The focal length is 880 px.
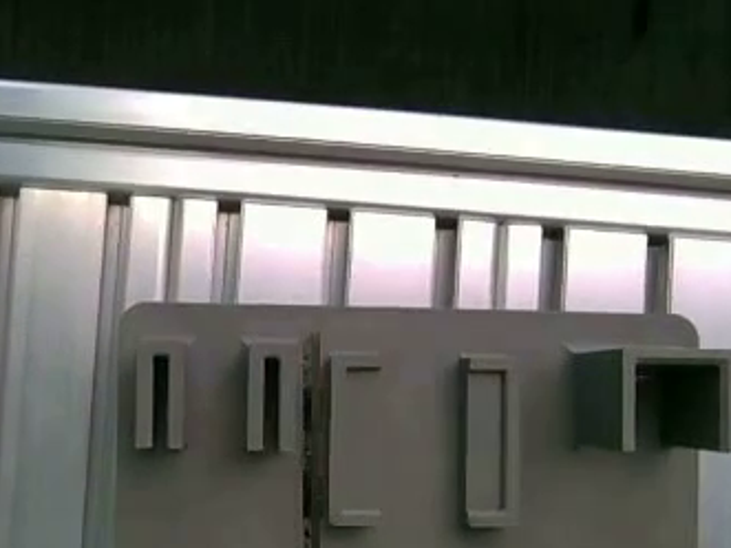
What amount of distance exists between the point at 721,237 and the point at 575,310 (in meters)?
0.06

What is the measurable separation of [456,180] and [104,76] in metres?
0.89

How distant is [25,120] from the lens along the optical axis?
0.30 metres

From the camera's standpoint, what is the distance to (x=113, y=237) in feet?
1.01

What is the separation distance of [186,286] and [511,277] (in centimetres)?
11.7

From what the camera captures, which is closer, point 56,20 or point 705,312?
point 705,312

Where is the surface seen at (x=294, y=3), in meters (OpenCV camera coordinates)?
(-0.094, -0.348, 1.167)

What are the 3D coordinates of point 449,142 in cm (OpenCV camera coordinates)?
(2.9, -4.7, 32.7)

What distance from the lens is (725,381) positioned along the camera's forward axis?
28.8 centimetres

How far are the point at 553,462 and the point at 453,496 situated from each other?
0.123 feet

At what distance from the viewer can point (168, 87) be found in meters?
1.13

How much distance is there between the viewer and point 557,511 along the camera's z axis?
0.31 metres

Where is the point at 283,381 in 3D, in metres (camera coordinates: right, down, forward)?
(-0.026, 0.035, 0.281)

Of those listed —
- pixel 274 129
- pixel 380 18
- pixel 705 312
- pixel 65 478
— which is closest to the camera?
pixel 65 478

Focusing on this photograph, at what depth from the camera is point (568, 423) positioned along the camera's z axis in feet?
1.04

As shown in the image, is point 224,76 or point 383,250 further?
point 224,76

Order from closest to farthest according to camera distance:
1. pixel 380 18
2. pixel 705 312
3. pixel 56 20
pixel 705 312
pixel 56 20
pixel 380 18

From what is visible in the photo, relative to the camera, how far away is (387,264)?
31.9 centimetres

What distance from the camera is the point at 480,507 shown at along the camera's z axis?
0.980ft

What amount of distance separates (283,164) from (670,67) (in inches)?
41.62

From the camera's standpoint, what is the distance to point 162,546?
28.8cm

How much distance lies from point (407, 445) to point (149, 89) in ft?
3.00
